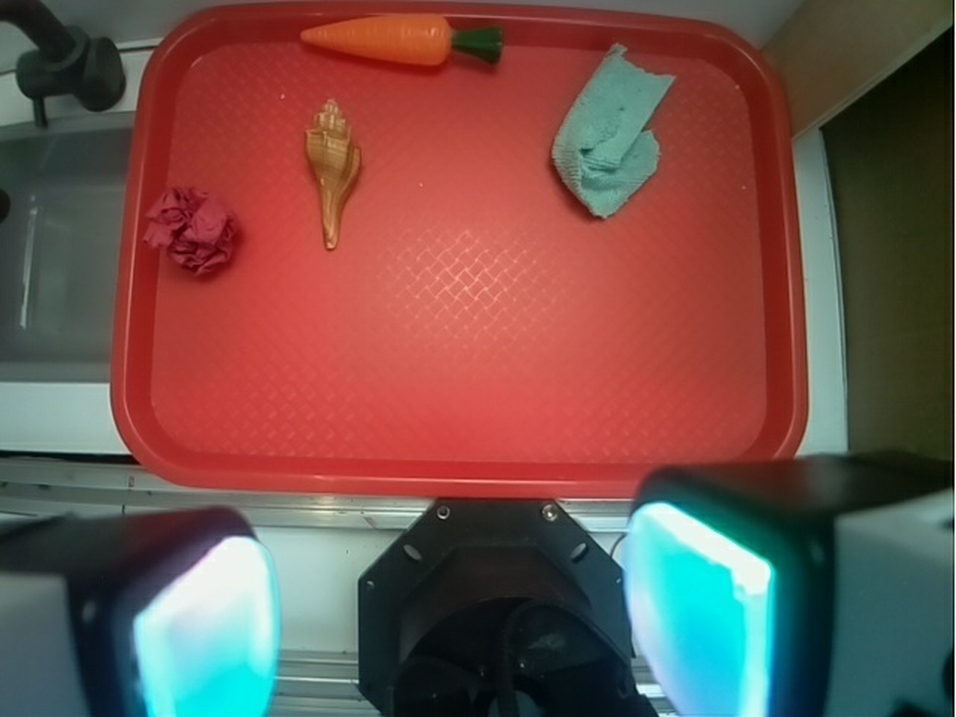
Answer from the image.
If a robot that mixes up left and right were told to grab the one on the right in this view, which of the shell or the light blue rag would it grab?
(1) the light blue rag
(2) the shell
2
If a tool must reach the light blue rag from the side not facing the orange toy carrot, is that right or left, from the camera's view?
(1) right
(2) left
1
Should the operator aim the camera further left or right to push the shell out of the frame sooner?
(1) right
(2) left
1
